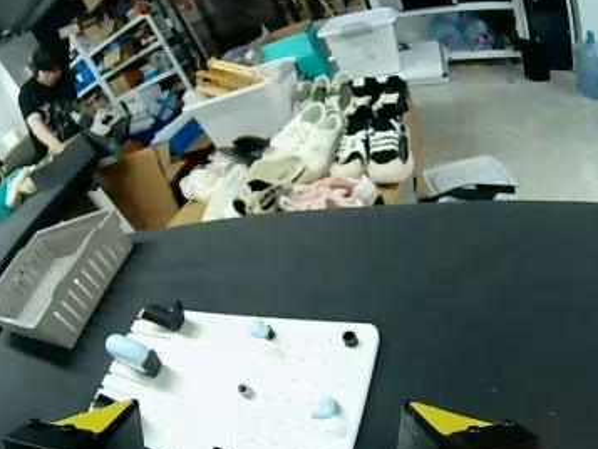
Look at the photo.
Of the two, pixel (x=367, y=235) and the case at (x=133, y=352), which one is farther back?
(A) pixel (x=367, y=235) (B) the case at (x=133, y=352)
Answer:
A
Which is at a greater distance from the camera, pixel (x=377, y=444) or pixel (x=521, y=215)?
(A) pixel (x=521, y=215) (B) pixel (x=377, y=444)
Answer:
A
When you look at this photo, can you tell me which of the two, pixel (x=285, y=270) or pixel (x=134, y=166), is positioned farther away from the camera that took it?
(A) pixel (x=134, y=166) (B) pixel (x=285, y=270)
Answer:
A
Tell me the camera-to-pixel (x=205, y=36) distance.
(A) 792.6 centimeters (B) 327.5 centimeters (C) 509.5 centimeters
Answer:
B
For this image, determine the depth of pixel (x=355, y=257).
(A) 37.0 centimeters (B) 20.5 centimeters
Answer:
A
